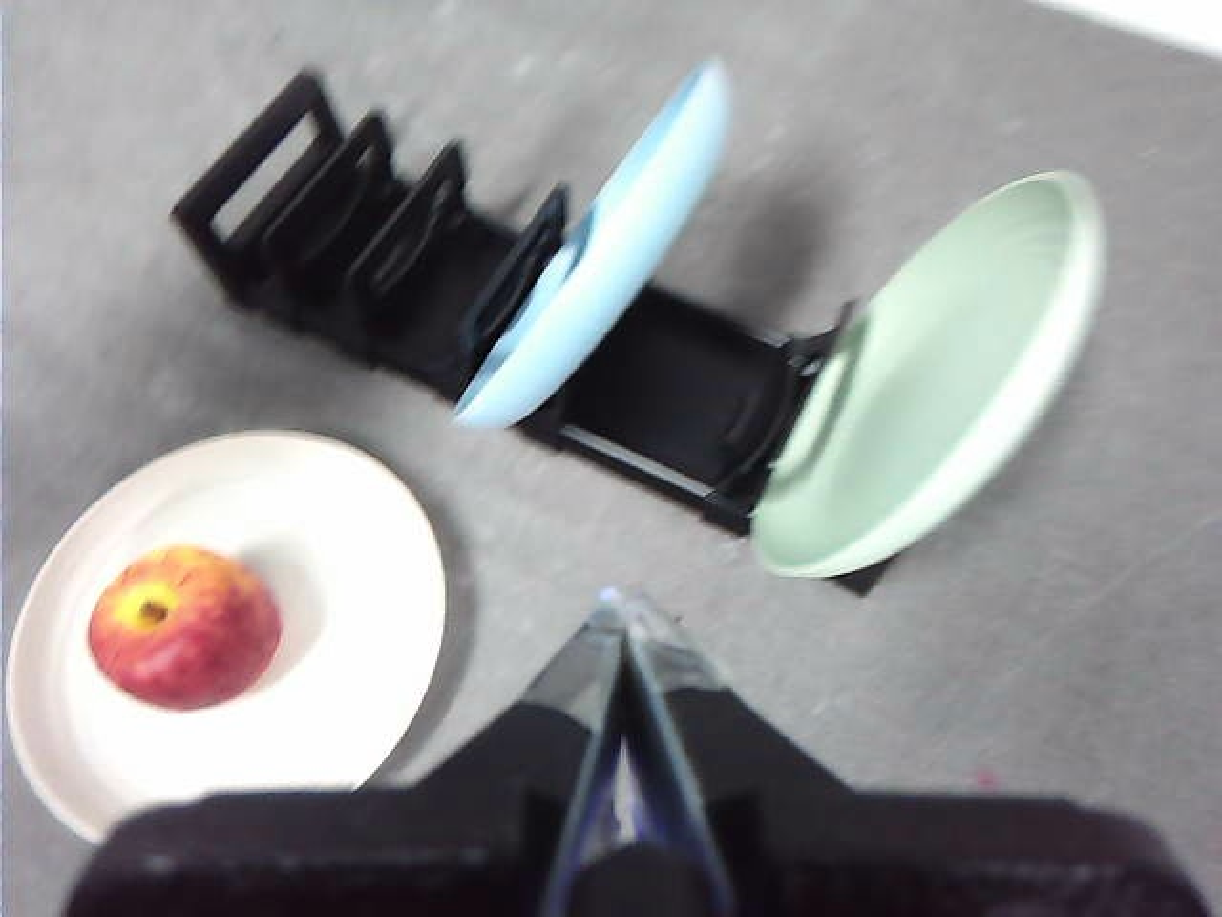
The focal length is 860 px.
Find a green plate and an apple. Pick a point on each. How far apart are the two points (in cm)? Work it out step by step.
Green plate: at (936, 383), depth ≈ 37.7 cm
Apple: at (184, 629), depth ≈ 36.0 cm
Offset across the image ≈ 33.6 cm
Depth offset = 37.7 - 36.0 = 1.7 cm
Total distance = √(offset across the image² + depth offset²) = √(33.6² + 1.7²) = 33.6 cm
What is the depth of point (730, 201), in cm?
55.1
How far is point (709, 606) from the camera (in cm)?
43.5
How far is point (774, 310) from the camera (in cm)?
51.4
